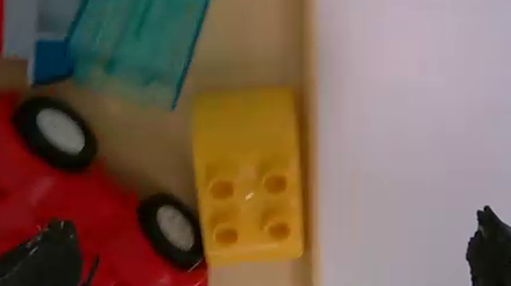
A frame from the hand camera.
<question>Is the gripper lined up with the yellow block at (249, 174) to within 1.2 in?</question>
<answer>Yes.</answer>
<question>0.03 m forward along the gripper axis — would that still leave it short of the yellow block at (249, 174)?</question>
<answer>Yes.</answer>
